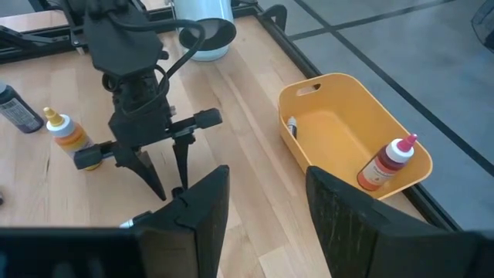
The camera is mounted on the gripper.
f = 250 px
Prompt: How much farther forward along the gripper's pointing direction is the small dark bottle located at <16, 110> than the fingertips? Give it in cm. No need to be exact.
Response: Looks like 27 centimetres.

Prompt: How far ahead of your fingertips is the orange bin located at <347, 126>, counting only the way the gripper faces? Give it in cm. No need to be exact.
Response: The orange bin located at <347, 126>: 32 centimetres.

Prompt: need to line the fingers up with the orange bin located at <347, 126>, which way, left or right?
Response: Confirmed: right.

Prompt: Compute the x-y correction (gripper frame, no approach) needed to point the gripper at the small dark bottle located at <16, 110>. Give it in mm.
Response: Shift 358 millimetres to the left and 37 millimetres down.

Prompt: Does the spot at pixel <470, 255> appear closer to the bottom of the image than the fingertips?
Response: Yes.

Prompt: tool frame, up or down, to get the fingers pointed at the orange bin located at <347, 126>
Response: To aim directly at the orange bin located at <347, 126>, the end effector must shift, in its own frame, down.

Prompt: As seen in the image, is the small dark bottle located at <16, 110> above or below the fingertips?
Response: In the image, the small dark bottle located at <16, 110> is above the fingertips.

